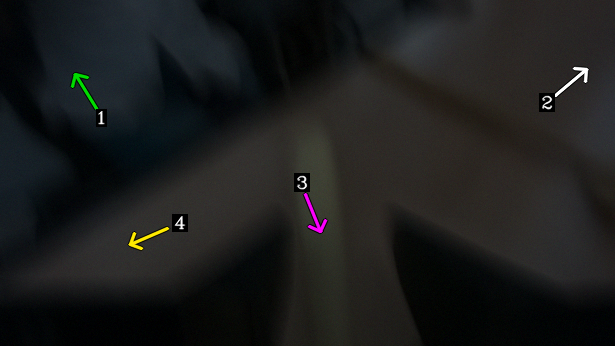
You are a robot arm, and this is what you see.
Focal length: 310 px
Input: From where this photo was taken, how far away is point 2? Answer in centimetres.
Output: About 19.3 cm.
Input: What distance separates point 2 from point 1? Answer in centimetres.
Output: Looks like 56.4 cm.
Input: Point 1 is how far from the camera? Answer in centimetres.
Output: Somewhere near 43.5 cm.
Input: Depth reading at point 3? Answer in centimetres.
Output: That's 12.3 cm.
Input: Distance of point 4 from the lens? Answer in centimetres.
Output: The camera is 13.4 cm from point 4.
